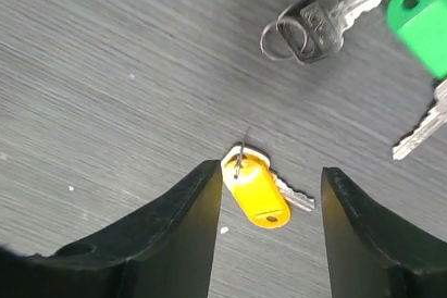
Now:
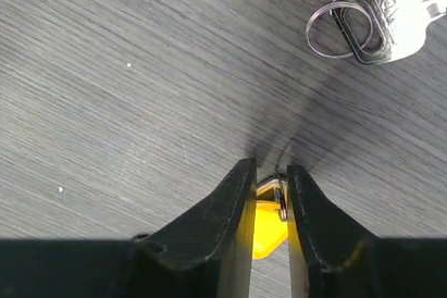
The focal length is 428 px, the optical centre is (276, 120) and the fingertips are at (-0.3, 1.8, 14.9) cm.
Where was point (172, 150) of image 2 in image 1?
[165, 144]
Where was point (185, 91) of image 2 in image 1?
[175, 94]
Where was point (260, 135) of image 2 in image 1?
[233, 125]
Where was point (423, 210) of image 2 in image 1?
[363, 179]
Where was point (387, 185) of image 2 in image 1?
[333, 160]
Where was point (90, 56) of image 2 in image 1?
[102, 70]
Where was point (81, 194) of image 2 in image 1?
[88, 191]
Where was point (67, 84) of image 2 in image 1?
[83, 94]
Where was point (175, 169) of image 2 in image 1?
[168, 160]
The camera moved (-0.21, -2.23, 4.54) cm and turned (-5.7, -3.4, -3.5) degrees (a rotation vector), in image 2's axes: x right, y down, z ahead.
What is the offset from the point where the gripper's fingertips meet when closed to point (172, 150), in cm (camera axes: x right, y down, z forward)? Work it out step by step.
Match in image 1: (165, 144)
Lens distortion: small
Corrected for the turn = (165, 144) rotated by (5.7, 3.4, 3.5) degrees = (192, 95)
Disparity in y = 95 - 150 = -55 px
Pixels from centre = 95 - 120 = -25 px
Depth = (focal length * move down - pixels from centre * move ahead) / disparity = (428 * (-2.23) - (-25) * 4.54) / (-55) = (-954.44 - (-113.5)) / (-55) = -840.94 / (-55) = 15.3 cm
Right of the camera = (x - centre x) * depth / focal length = (172 - 276) * 15.3 / 428 = -3.7 cm
Down from the camera = (y - centre y) * depth / focal length = (150 - 120) * 15.3 / 428 = 1.1 cm
Offset = (right, down, depth) - fingertips = (-3.7, 1.1, 15.3) - (-0.3, 1.8, 14.9) = (-3.4, -0.7, 0.4) cm
If I closed now, would that point be between the fingertips? maybe
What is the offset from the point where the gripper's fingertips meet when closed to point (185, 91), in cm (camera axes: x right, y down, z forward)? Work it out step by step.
Match in image 1: (175, 94)
Lens distortion: small
Corrected for the turn = (175, 94) rotated by (5.7, 3.4, 3.5) degrees = (204, 46)
Disparity in y = 46 - 91 = -45 px
Pixels from centre = 46 - 120 = -74 px
Depth = (focal length * move down - pixels from centre * move ahead) / disparity = (428 * (-2.23) - (-74) * 4.54) / (-45) = (-954.44 - (-335.96)) / (-45) = -618.48 / (-45) = 13.7 cm
Right of the camera = (x - centre x) * depth / focal length = (185 - 276) * 13.7 / 428 = -2.9 cm
Down from the camera = (y - centre y) * depth / focal length = (91 - 120) * 13.7 / 428 = -0.9 cm
Offset = (right, down, depth) - fingertips = (-2.9, -0.9, 13.7) - (-0.3, 1.8, 14.9) = (-2.6, -2.7, -1.2) cm
If I closed now, would that point be between the fingertips? no
